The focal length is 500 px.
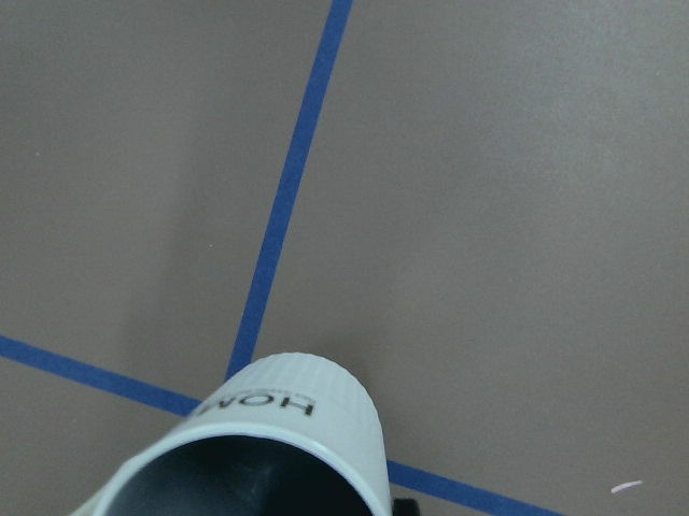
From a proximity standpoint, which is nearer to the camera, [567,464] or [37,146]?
[567,464]

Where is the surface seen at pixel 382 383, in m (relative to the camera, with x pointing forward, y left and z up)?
(0.239, -0.018, -0.061)

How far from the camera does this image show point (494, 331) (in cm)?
23.8

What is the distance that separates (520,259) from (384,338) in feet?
0.247

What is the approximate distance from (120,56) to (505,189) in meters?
0.205

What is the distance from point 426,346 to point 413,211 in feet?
0.216

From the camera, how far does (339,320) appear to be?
0.241m

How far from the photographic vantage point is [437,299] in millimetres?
240

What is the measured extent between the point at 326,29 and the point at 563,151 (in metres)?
0.131

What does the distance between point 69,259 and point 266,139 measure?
11.6 centimetres

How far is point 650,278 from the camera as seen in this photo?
236 mm

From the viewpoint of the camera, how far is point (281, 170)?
0.807 feet

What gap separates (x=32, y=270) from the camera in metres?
0.251

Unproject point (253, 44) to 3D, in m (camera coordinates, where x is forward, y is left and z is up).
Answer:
(0.250, 0.046, 0.106)

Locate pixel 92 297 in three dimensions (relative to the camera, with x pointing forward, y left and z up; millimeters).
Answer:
(248, 127, -20)

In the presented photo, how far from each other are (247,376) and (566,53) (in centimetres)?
21.5

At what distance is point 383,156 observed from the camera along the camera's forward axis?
244 mm

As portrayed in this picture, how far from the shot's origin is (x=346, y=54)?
0.811ft

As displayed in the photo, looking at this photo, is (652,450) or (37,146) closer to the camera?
(652,450)

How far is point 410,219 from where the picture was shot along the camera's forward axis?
24.2 centimetres
